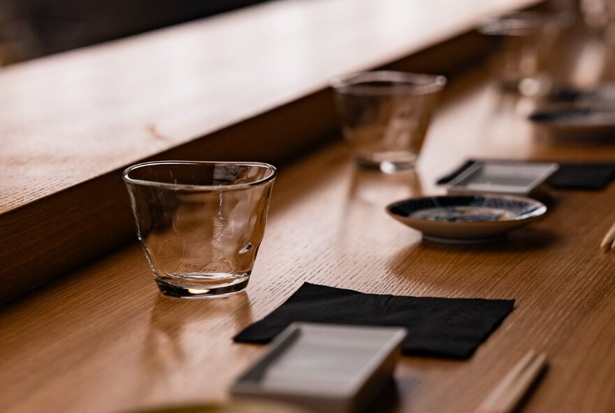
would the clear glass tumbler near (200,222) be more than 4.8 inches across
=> no
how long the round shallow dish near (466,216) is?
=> about 4.1 inches
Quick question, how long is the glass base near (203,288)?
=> about 2.0 inches
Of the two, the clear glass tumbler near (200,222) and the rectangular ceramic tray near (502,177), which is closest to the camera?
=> the clear glass tumbler
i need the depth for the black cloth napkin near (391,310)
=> about 33.1 inches
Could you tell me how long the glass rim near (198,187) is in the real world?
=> about 3.5 inches
